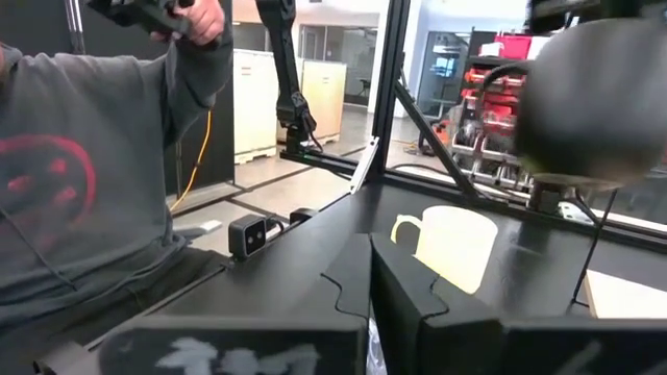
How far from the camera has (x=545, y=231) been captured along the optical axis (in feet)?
1.96

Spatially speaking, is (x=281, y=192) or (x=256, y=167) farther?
(x=256, y=167)

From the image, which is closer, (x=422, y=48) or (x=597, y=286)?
(x=597, y=286)

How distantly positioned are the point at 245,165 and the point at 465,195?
2.75m

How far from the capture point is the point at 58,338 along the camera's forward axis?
341 mm

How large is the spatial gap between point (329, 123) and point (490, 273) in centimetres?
337.5

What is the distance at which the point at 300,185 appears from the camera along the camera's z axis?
2.86 meters

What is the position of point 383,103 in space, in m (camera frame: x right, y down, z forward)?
(0.102, -0.184, 0.732)

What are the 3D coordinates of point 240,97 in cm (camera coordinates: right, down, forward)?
(-82.9, -79.0, 292.9)

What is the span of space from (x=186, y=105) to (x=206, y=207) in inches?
74.40

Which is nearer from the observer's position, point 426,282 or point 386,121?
point 426,282

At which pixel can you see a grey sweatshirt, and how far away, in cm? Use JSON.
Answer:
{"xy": [72, 198], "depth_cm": 41.7}

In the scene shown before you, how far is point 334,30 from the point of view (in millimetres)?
4309

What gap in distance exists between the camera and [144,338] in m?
0.04

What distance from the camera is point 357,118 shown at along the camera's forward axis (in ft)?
14.46

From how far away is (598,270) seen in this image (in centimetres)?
49.4

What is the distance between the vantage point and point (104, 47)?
174.1 cm

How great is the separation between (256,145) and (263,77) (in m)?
0.63
